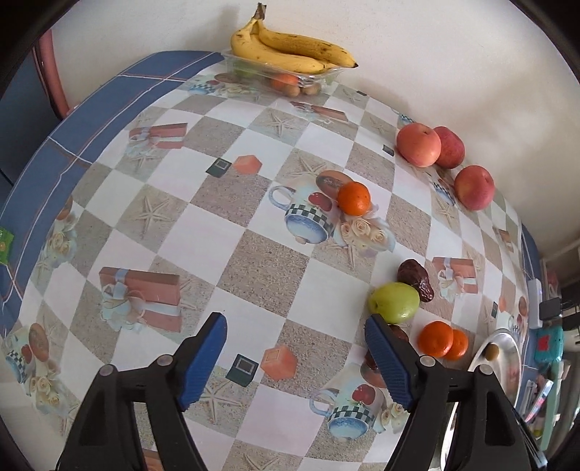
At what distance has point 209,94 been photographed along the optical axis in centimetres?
26.5

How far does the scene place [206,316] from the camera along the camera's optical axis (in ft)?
0.567

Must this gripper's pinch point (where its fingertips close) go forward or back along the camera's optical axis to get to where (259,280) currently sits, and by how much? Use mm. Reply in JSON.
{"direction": "forward", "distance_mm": 62}

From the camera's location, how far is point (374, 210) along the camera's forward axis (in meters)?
0.243

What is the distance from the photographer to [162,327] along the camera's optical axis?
16.0cm

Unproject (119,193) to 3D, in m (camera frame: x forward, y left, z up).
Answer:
(0.188, 0.198, 0.070)

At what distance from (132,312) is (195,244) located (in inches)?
3.50

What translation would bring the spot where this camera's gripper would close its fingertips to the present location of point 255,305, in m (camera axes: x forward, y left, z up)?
(0.055, 0.033, -0.009)

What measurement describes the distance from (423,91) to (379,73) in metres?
0.092

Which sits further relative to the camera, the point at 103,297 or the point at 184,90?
the point at 184,90

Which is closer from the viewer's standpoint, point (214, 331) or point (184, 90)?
point (214, 331)

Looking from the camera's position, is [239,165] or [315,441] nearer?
[315,441]

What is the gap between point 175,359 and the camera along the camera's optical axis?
0.069 meters

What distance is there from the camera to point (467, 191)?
0.890 ft

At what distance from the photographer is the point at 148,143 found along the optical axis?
215 mm

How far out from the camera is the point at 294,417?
157 millimetres

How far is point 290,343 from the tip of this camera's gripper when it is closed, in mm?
65

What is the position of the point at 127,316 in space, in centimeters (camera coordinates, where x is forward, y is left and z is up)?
(15.5, 15.0, -5.6)

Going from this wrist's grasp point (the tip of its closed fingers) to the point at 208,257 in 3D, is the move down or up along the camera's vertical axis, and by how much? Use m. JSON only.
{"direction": "up", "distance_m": 0.032}

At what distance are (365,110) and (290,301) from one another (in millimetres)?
356

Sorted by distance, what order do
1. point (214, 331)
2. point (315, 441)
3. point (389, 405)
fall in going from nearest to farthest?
point (214, 331) < point (315, 441) < point (389, 405)

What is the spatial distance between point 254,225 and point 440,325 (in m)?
0.215

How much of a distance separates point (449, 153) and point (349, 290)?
0.306m

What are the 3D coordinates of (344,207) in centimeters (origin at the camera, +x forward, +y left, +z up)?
(21.7, -5.2, 4.8)

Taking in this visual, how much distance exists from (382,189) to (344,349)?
0.630 feet

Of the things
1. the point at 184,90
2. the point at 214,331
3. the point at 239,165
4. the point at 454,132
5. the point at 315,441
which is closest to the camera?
the point at 214,331

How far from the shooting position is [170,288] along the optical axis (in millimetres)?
173
